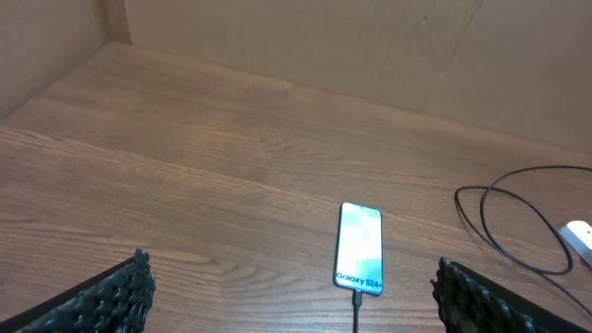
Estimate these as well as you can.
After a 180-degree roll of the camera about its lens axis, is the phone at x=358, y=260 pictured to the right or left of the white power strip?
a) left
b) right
b)
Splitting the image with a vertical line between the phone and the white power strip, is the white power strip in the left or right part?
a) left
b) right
b)
